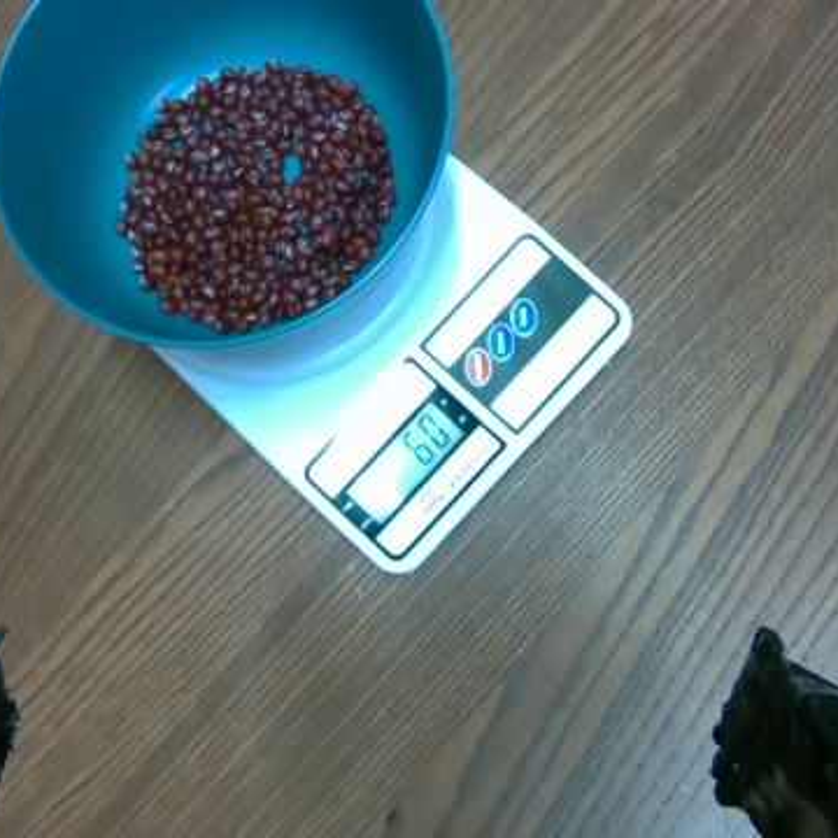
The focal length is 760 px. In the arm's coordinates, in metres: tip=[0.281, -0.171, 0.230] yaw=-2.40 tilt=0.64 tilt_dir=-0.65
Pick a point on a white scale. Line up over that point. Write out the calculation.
White scale: pixel (394, 399)
Going straight down, the gripper lands at: (449, 592)
Offset right in the image ≈ -0.022 m
Offset up in the image ≈ 0.081 m
Image right, in the arm's axes = (cos(yaw), sin(yaw)) = (cos(-2.40), sin(-2.40)) = (-0.737, -0.675)
Image up, in the arm's axes = (-sin(yaw), cos(yaw)) = (0.675, -0.737)
Move = offset right × image right + offset up × image up = -0.022 × (-0.737, -0.675) + 0.081 × (0.675, -0.737) = (0.071, -0.045) m
Goal = tip + move = (0.281, -0.171) + (0.071, -0.045) = (0.352, -0.216) m
Length of the move = √(0.071² + (-0.045)²) = 0.084 m
Lined up to begin with (within 0.02 m)? 0.084 ≥ 0.02, so no
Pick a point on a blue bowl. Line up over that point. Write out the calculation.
Blue bowl: pixel (105, 57)
Going straight down, the gripper lands at: (449, 592)
Offset right in the image ≈ -0.134 m
Offset up in the image ≈ 0.212 m
Image right, in the arm's axes = (cos(yaw), sin(yaw)) = (cos(-2.40), sin(-2.40)) = (-0.737, -0.675)
Image up, in the arm's axes = (-sin(yaw), cos(yaw)) = (0.675, -0.737)
Move = offset right × image right + offset up × image up = -0.134 × (-0.737, -0.675) + 0.212 × (0.675, -0.737) = (0.242, -0.066) m
Goal = tip + move = (0.281, -0.171) + (0.242, -0.066) = (0.523, -0.237) m
Length of the move = √(0.242² + (-0.066)²) = 0.251 m
Lined up to begin with (within 0.02 m)? 0.251 ≥ 0.02, so no
